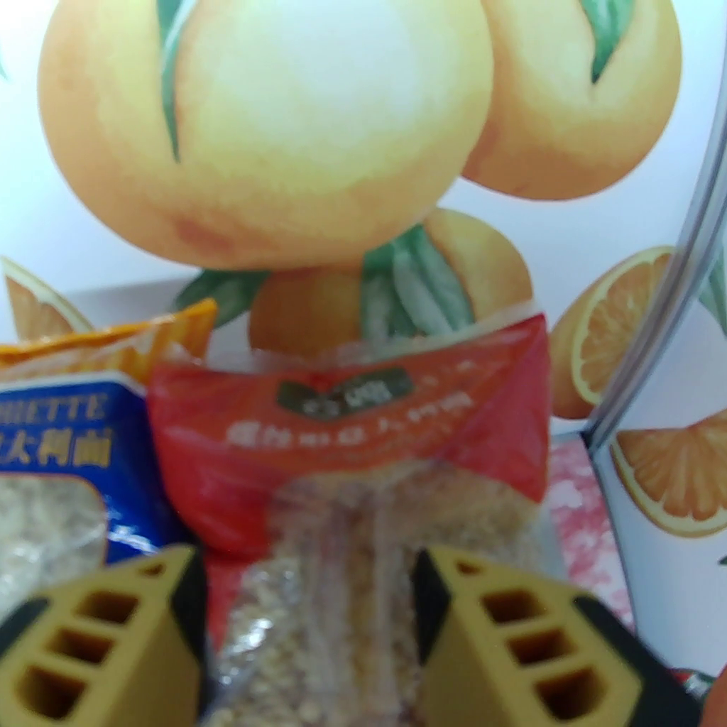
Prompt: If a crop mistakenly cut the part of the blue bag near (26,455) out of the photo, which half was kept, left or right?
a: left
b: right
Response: b

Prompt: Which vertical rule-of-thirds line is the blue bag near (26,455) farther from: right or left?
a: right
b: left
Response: a

